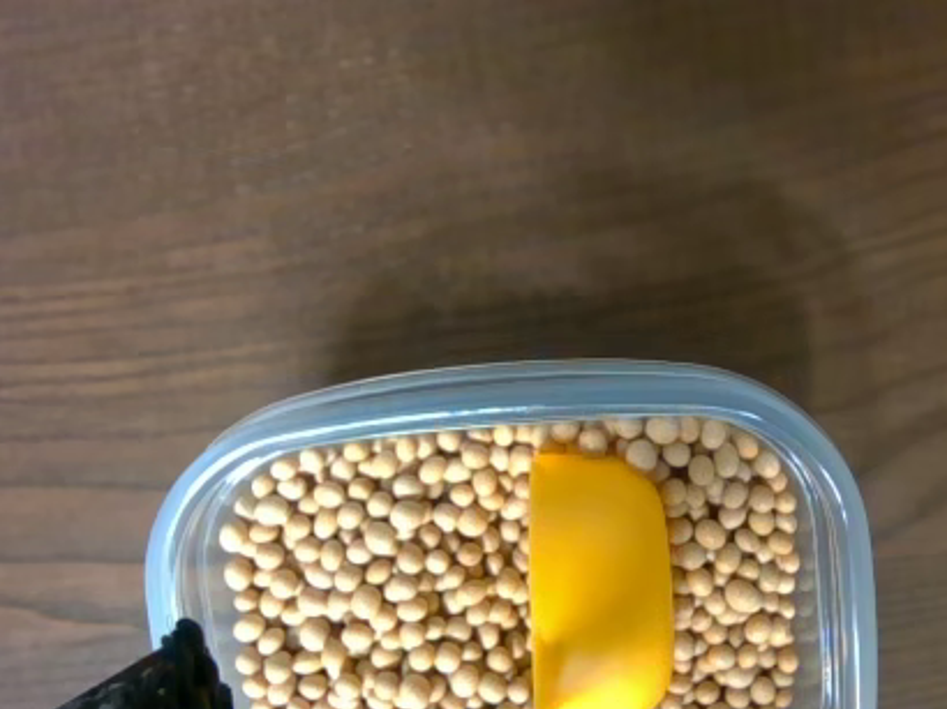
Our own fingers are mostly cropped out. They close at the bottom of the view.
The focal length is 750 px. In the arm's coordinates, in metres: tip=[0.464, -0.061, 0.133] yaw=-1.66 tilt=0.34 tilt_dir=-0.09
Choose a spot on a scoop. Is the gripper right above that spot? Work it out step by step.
Scoop: at (599, 541)
Spot straight below the gripper: (575, 543)
Error right in the image ≈ 0.005 m
Error up in the image ≈ 0.000 m
Image right, in the arm's axes = (cos(yaw), sin(yaw)) = (cos(-1.66), sin(-1.66)) = (-0.089, -0.996)
Image up, in the arm's axes = (-sin(yaw), cos(yaw)) = (0.996, -0.089)
Move = error right · image right + error up · image up = 0.005 · (-0.089, -0.996) + 0.000 · (0.996, -0.089) = (0.000, -0.005) m
Goal = tip + move = (0.464, -0.061) + (0.000, -0.005) = (0.464, -0.066) m
Distance to move = √(0.000² + (-0.005)²) = 0.005 m
Lined up (within 0.02 m)? 0.005 < 0.02, so yes
